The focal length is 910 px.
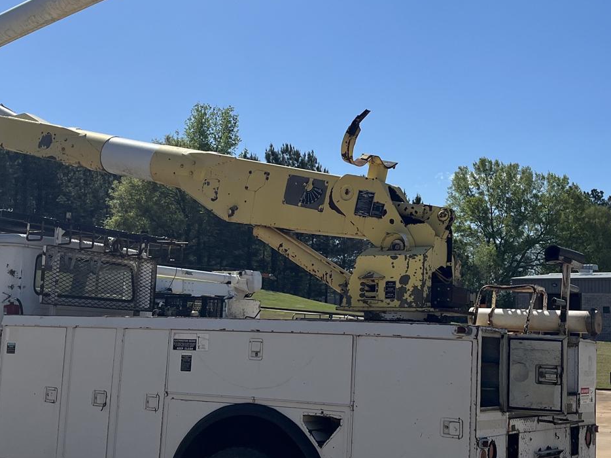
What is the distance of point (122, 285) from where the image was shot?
32.4ft

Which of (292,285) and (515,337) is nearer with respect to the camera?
(515,337)

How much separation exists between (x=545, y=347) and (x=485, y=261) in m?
69.8

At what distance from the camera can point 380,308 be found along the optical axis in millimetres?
8337

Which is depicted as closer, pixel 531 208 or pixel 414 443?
pixel 414 443

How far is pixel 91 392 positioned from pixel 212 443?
1300mm

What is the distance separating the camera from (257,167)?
936 cm

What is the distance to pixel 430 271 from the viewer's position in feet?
27.5

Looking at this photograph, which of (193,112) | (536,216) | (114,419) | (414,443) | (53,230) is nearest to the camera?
(414,443)

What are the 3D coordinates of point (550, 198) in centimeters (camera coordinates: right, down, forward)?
(2087, -259, 7659)

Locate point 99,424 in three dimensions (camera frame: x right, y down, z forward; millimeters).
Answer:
(-1691, 1602, 7517)

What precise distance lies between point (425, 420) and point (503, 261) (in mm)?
71529

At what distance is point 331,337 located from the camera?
6.20 meters

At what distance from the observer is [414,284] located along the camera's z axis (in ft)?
27.4

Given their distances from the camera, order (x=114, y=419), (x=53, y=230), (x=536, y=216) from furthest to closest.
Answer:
1. (x=536, y=216)
2. (x=53, y=230)
3. (x=114, y=419)

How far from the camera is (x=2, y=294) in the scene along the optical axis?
8736 millimetres

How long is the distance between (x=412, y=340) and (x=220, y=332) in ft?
5.40

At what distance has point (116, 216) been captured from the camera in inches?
2530

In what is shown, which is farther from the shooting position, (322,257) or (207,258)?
(207,258)

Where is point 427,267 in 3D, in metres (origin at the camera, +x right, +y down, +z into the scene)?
(1.13, 0.36, 8.39)

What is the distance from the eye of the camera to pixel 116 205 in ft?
215

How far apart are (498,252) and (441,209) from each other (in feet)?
223

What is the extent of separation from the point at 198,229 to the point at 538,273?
2849 centimetres
